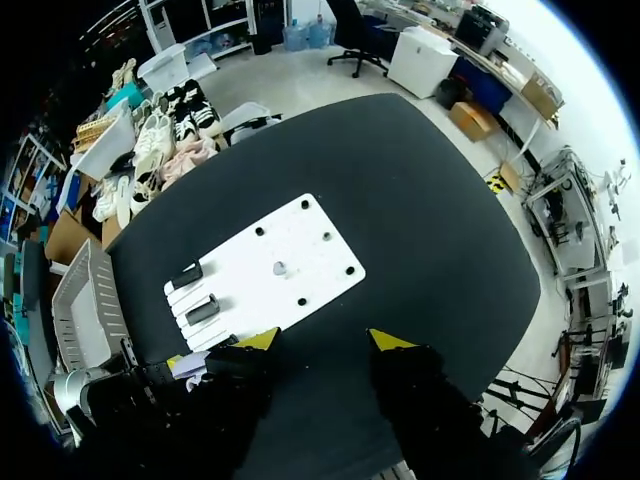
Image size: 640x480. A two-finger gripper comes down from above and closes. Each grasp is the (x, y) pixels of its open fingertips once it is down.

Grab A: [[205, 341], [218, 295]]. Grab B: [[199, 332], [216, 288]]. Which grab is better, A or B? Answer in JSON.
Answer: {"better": "B", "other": "finger_hits_object"}

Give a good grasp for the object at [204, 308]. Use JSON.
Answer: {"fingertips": [[202, 298], [215, 323]]}

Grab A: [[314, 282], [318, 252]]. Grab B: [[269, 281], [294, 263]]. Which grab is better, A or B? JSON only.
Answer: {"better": "B", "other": "misses"}

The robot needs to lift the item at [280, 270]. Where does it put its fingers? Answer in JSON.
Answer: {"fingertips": [[272, 281], [290, 262]]}

